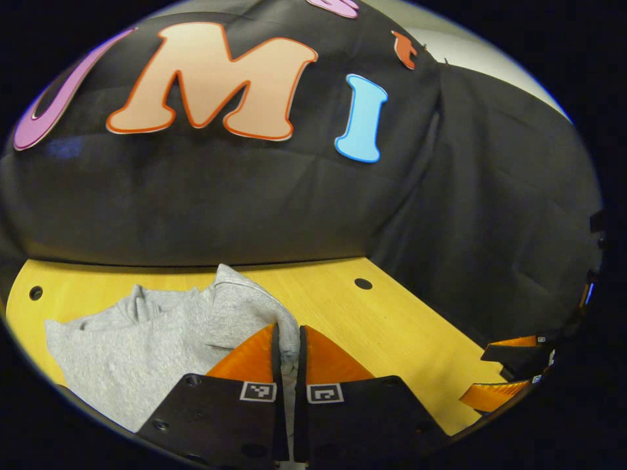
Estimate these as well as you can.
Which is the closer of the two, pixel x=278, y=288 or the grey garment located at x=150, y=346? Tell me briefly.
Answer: The grey garment located at x=150, y=346, by the look of it.
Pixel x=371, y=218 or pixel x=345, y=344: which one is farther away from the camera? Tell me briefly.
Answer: I think pixel x=371, y=218.
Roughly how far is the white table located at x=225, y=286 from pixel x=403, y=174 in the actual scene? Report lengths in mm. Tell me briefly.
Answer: I don't see a white table.
